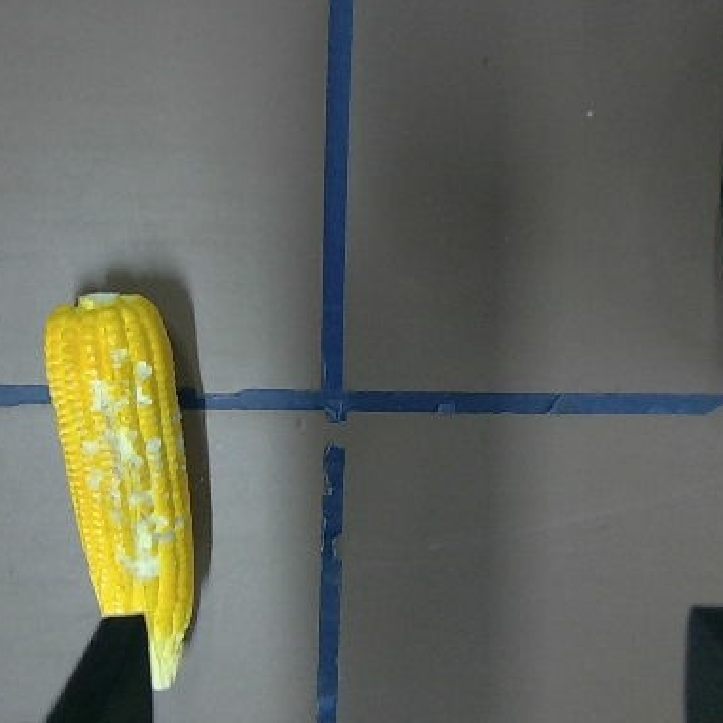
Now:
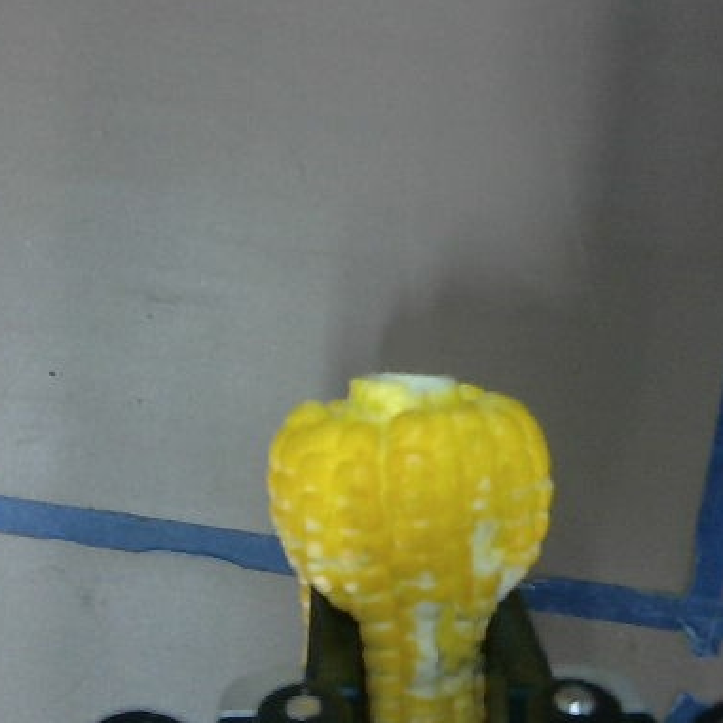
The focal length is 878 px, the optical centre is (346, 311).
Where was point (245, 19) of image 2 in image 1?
[23, 96]
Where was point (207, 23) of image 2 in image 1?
[2, 101]
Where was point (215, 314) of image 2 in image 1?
[33, 264]
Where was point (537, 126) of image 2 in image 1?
[196, 139]
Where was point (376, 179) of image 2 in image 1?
[112, 178]
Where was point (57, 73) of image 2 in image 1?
out of view
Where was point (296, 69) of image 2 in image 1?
[57, 121]
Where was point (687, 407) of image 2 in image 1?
[305, 284]
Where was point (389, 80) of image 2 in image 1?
[110, 122]
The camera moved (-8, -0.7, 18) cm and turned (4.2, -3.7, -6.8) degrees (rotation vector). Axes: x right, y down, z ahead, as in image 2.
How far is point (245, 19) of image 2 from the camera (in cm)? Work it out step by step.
Match in image 1: (23, 96)
Lens distortion: small
With the camera's turn undone = (23, 96) rotated by (-4.2, 3.7, 6.8) degrees = (113, 135)
Parallax in x = 113 - 245 = -132 px
Pixels from centre = 113 - 346 = -233 px
Depth = (focal length * move right - pixels from centre * move ahead) / parallax = (878 * (-8) - (-233) * 18) / (-132) = (-7024 - (-4194)) / (-132) = -2830 / (-132) = 21.4 cm
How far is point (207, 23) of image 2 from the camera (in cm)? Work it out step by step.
Match in image 1: (2, 101)
Lens distortion: small
With the camera's turn undone = (2, 101) rotated by (-4.2, 3.7, 6.8) degrees = (93, 137)
Parallax in x = 93 - 207 = -114 px
Pixels from centre = 93 - 346 = -253 px
Depth = (focal length * move right - pixels from centre * move ahead) / parallax = (878 * (-8) - (-253) * 18) / (-114) = (-7024 - (-4554)) / (-114) = -2470 / (-114) = 21.7 cm
